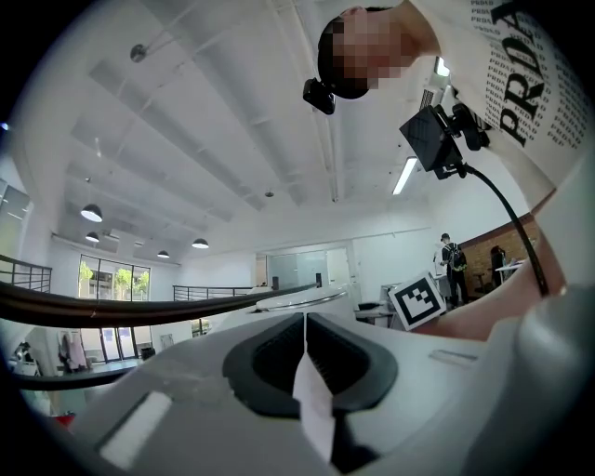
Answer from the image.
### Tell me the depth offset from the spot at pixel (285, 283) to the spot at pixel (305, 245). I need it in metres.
Approximately -1.19 meters.

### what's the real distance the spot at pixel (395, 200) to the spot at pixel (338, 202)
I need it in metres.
Approximately 1.88 meters.

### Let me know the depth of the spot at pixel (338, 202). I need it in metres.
Approximately 4.37 meters.

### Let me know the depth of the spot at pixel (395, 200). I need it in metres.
Approximately 3.86 meters.

